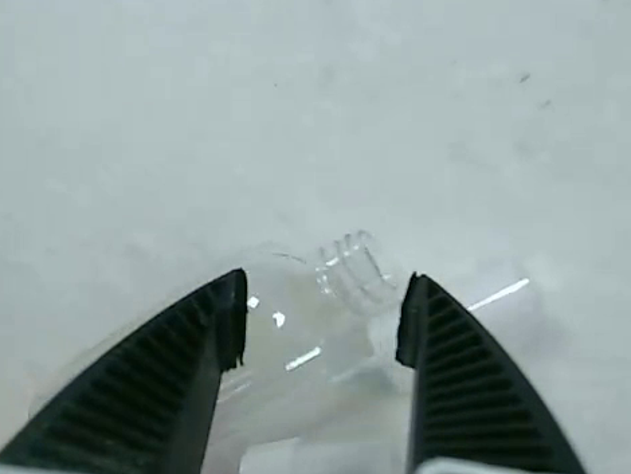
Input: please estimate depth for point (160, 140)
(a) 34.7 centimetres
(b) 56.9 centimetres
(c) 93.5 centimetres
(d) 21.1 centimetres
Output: d
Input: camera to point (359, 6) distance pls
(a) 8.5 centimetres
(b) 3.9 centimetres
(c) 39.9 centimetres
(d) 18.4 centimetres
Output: d
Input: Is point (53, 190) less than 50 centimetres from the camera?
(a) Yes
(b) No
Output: a
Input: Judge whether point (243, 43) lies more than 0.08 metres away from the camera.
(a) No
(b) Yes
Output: b
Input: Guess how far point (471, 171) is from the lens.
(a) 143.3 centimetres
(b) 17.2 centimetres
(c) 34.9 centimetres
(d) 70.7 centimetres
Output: b
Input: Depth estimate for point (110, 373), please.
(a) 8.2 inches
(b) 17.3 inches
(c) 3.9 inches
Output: c
